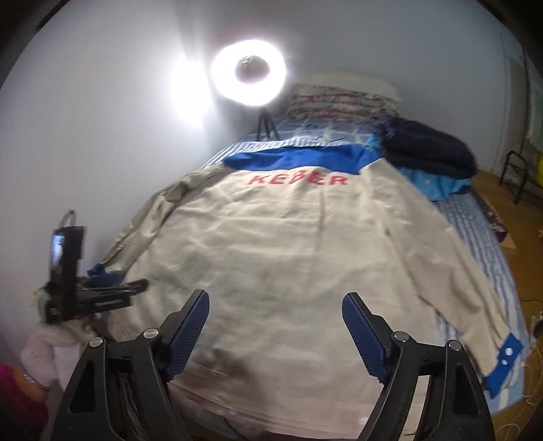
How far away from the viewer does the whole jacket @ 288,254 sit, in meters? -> The depth is 0.371 m.
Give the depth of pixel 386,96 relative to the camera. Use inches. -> It's about 35.4 in away.
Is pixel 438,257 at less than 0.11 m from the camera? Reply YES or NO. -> NO
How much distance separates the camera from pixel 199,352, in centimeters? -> 25.5 cm or so.
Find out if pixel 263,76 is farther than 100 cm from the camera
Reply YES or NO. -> NO
